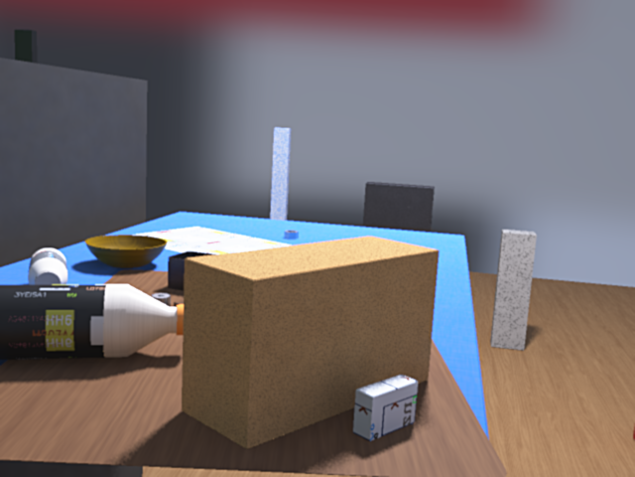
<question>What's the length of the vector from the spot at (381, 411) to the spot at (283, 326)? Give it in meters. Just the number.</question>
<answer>0.102</answer>
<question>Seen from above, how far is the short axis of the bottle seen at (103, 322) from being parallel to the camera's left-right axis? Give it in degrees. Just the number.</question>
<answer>77</answer>
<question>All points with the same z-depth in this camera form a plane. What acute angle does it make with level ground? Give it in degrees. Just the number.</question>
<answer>80</answer>
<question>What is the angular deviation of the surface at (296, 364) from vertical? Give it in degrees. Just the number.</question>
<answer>0</answer>
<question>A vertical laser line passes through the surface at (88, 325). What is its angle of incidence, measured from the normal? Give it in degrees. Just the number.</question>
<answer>80</answer>
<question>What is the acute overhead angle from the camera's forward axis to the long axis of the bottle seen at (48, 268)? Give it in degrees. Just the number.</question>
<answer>22</answer>
